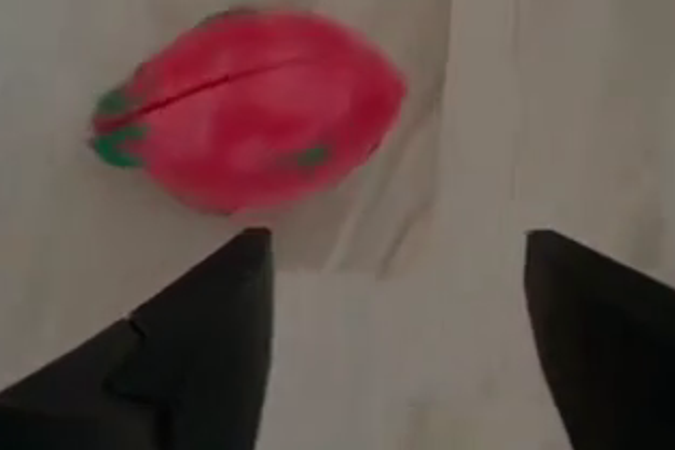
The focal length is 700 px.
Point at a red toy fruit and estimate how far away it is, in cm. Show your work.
Pixel: (253, 110)
Endpoints: (158, 181), (357, 37)
Size in the image = sqrt((357 - 158)**2 + (181 - 37)**2) = 246 px
Physical size ~ 5.5 cm
Depth = focal length * physical size / size in the image = 700 * 5.5 / 246 = 15.7 cm
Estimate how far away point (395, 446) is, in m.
0.20
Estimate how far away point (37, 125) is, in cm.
17.3
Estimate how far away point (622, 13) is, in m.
0.25
